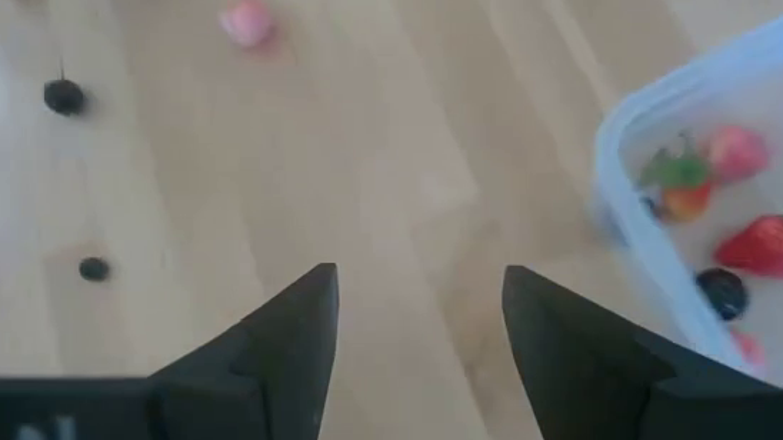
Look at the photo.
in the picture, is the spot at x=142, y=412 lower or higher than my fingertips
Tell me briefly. The spot at x=142, y=412 is lower in the picture.
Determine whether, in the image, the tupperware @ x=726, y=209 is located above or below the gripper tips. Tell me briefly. In the image, the tupperware @ x=726, y=209 is above the gripper tips.
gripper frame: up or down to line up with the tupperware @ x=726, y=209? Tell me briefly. You'd move down.
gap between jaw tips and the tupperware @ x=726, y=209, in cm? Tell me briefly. approx 22.1 cm
